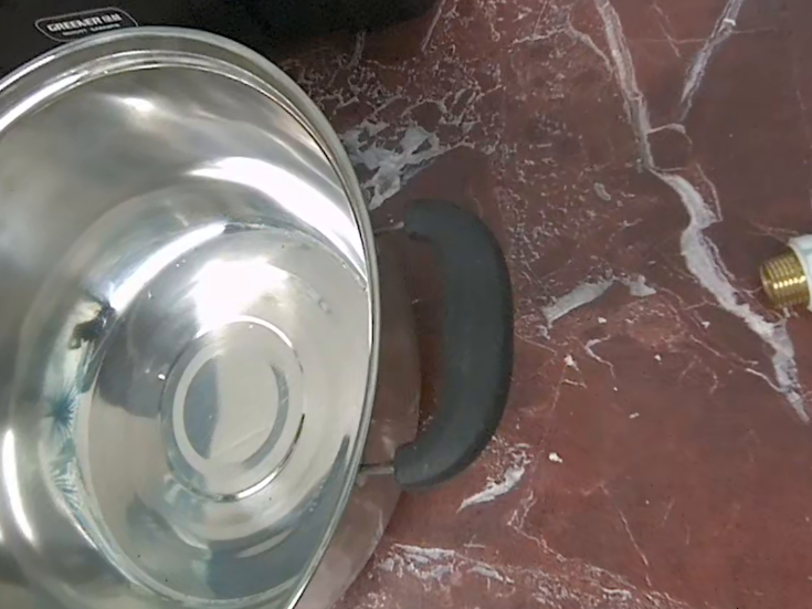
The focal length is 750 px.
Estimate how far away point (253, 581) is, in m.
0.351
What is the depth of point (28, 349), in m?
0.392
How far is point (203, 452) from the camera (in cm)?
38.3
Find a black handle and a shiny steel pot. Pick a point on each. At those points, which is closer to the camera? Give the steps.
Black handle: at (443, 224), depth: about 23.6 cm
Shiny steel pot: at (112, 418), depth: about 40.7 cm
Depths: 23.6 < 40.7
Closer: black handle
